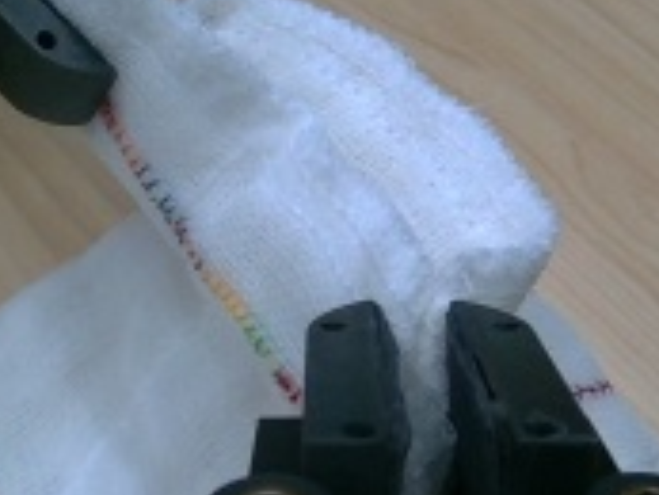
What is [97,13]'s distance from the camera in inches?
5.70

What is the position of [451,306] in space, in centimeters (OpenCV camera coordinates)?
(1.4, 0.7, 9.7)

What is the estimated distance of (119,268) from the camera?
212 mm

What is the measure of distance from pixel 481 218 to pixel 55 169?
0.547ft

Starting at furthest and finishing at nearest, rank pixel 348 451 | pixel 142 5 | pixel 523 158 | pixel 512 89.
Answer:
1. pixel 512 89
2. pixel 523 158
3. pixel 142 5
4. pixel 348 451

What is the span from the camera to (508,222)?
0.367 ft

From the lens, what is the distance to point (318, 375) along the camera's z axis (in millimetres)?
81

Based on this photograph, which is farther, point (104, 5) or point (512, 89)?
point (512, 89)

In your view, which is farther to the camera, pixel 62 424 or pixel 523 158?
pixel 523 158

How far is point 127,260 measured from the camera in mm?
213

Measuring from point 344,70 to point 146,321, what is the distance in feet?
0.298

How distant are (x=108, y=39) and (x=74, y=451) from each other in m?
0.092

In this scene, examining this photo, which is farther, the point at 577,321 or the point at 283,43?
the point at 577,321

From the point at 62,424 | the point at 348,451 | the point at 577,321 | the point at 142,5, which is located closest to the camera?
the point at 348,451

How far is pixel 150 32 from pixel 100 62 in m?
0.012

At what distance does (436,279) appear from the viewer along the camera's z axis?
10.6cm

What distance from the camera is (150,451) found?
0.584ft

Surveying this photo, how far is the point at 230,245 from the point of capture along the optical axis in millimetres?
116

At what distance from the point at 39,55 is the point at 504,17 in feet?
0.631

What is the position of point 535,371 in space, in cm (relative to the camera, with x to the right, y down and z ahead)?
(2.1, 1.3, 8.2)

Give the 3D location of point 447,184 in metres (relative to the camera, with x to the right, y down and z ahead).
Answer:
(0.016, -0.009, 0.115)

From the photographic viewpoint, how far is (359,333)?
0.088m

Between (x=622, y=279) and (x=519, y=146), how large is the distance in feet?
0.179
